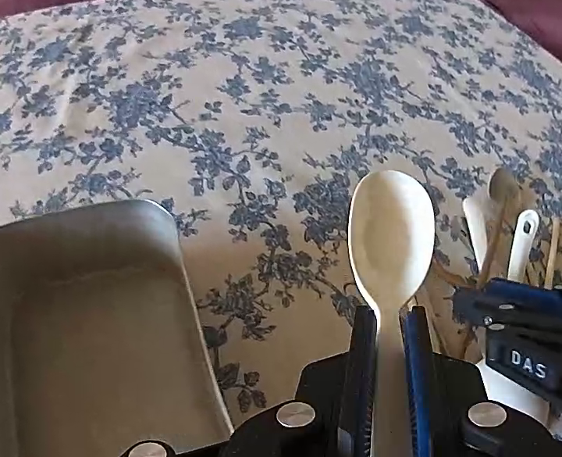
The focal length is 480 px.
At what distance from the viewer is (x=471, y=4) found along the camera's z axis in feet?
2.27

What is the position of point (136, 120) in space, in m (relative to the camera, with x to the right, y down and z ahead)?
(-0.129, -0.090, 0.400)

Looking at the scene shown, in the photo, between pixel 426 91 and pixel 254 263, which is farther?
pixel 426 91

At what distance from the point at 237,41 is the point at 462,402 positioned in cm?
50.0

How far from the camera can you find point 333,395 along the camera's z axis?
0.299 ft

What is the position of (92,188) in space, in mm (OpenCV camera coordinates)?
(-143, -27, 340)

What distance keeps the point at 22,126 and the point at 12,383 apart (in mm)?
250

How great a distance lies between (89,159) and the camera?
36.0cm

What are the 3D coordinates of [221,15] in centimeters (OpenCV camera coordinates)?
(-8.5, -26.3, 56.2)

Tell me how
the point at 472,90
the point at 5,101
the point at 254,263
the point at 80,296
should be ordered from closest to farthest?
the point at 80,296 < the point at 254,263 < the point at 5,101 < the point at 472,90

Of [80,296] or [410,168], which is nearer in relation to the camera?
[80,296]

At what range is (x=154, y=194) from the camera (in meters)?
0.34

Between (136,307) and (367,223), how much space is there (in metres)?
0.17

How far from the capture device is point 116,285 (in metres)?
0.28

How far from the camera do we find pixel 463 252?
0.31 m

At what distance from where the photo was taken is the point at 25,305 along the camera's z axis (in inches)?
10.32

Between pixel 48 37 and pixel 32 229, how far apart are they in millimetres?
375

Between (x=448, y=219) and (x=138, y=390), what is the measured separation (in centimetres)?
24.2

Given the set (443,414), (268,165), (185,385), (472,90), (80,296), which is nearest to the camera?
(443,414)

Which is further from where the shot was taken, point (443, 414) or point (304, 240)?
point (304, 240)

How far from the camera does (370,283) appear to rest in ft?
0.47

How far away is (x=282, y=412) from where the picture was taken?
0.08 meters

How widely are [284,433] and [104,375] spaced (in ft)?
0.64
